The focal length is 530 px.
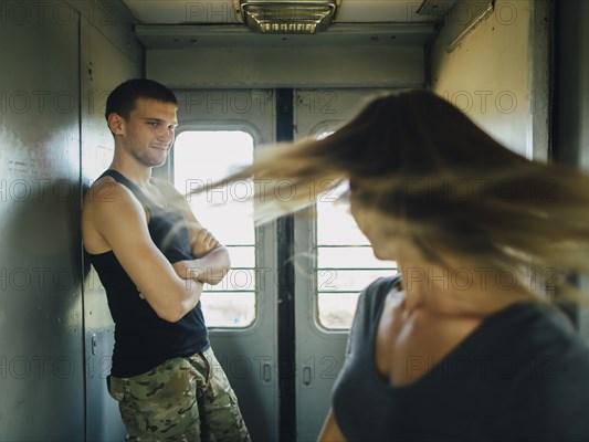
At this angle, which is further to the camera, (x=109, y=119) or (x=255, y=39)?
(x=255, y=39)

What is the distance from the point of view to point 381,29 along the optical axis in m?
3.06

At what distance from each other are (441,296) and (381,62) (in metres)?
2.49

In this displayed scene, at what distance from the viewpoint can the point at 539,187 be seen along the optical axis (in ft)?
3.01

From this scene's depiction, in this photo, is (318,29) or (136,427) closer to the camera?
(136,427)

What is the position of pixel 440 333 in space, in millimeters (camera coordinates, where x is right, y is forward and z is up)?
(277, 1008, -213)

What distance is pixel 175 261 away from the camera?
240 cm

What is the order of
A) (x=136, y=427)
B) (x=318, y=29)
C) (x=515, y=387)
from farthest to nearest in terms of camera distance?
(x=318, y=29), (x=136, y=427), (x=515, y=387)

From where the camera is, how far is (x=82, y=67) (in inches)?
94.2

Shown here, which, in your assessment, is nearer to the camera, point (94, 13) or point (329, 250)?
point (94, 13)

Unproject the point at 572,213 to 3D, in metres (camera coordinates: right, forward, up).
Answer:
(0.50, 0.96, 0.01)

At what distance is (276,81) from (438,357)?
2.57 metres

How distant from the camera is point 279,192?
3.76 ft

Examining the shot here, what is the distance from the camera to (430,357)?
3.27 ft

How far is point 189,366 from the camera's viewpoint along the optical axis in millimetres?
2279

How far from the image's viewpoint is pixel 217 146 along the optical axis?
3384 mm

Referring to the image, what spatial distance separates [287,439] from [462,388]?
2.77 metres

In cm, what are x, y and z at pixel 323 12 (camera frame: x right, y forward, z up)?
(15, 281, 111)

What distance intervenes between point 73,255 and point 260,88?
64.2 inches

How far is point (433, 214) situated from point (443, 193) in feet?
0.14

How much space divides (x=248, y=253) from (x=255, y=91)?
1.04 meters

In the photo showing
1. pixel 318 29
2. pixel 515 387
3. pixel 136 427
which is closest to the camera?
pixel 515 387

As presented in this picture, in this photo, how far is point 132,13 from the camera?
293cm
